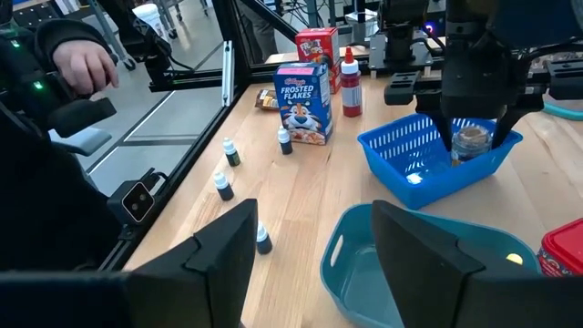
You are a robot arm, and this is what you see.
From the teal tray at x=363, y=277, the jaws are off to the left as seen in the photo.
In image coordinates, the gripper lies on the following side of the blue basket at x=428, y=169: left.
Considering only the image's vertical axis, the way the teal tray at x=363, y=277 lies from the blue basket at x=428, y=169 is down.
